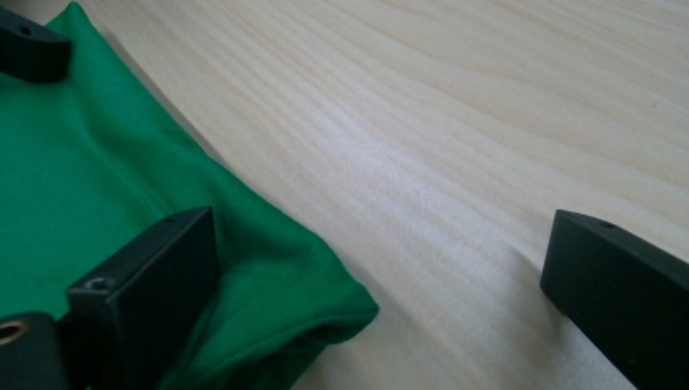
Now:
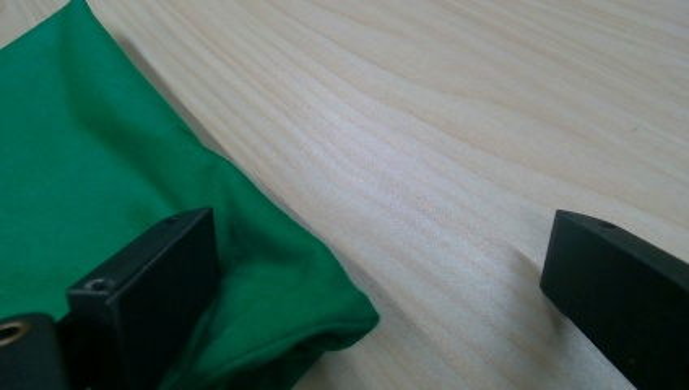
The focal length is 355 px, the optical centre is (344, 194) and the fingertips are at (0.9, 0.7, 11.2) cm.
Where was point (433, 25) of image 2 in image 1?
[456, 6]
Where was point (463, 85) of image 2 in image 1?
[488, 62]
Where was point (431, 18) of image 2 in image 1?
[455, 0]
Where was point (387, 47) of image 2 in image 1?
[413, 27]
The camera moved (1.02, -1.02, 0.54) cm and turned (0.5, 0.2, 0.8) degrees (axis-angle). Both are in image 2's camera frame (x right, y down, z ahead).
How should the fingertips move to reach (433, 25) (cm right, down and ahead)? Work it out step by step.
Match in image 1: (456, 6)
Lens distortion: small
Without the rotation = (456, 6) rotated by (-0.5, -0.2, -0.8) degrees = (452, 9)
Disparity in x = 452 - 433 = 19 px
Pixels from centre = 452 - 344 = 108 px
Depth = (focal length · move right - pixels from centre · move ahead) / disparity = (355 · 1.02 - 108 · 0.54) / 19 = (362.1 - 58.32) / 19 = 303.78 / 19 = 16.0 cm
Right of the camera = (x - centre x) · depth / focal length = (433 - 344) · 16.0 / 355 = 4.0 cm
Down from the camera = (y - centre y) · depth / focal length = (25 - 194) · 16.0 / 355 = -7.6 cm
Offset = (right, down, depth) - fingertips = (4.0, -7.6, 16.0) - (0.9, 0.7, 11.2) = (3.1, -8.3, 4.8) cm
Is that point where the fingertips would close? no
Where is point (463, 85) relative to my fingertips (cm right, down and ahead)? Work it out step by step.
Match in image 1: (488, 62)
Lens distortion: small
Without the rotation = (488, 62) rotated by (-0.5, -0.2, -0.8) degrees = (484, 64)
Disparity in x = 484 - 463 = 21 px
Pixels from centre = 484 - 344 = 140 px
Depth = (focal length · move right - pixels from centre · move ahead) / disparity = (355 · 1.02 - 140 · 0.54) / 21 = (362.1 - 75.6) / 21 = 286.5 / 21 = 13.6 cm
Right of the camera = (x - centre x) · depth / focal length = (463 - 344) · 13.6 / 355 = 4.6 cm
Down from the camera = (y - centre y) · depth / focal length = (85 - 194) · 13.6 / 355 = -4.2 cm
Offset = (right, down, depth) - fingertips = (4.6, -4.2, 13.6) - (0.9, 0.7, 11.2) = (3.7, -4.9, 2.4) cm
Is that point where the fingertips would close? no
